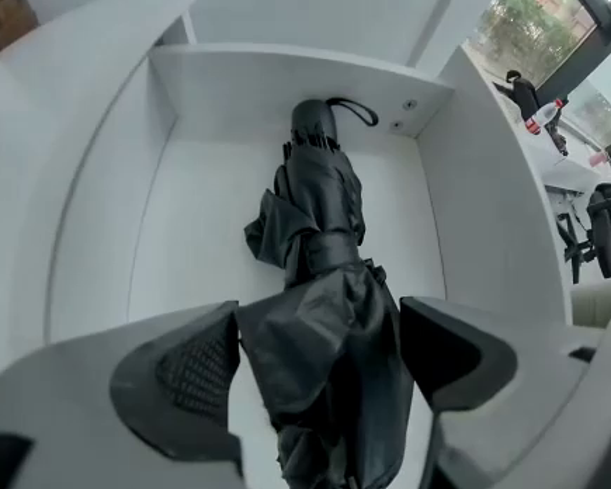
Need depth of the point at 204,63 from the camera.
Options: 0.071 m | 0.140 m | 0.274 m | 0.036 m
0.140 m

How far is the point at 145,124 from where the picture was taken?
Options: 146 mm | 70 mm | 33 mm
146 mm

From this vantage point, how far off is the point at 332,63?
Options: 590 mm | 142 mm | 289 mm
142 mm

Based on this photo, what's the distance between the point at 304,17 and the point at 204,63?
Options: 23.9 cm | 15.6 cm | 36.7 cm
36.7 cm

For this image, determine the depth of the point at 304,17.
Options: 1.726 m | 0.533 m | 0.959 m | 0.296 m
0.296 m

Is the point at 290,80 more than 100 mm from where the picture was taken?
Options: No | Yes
Yes

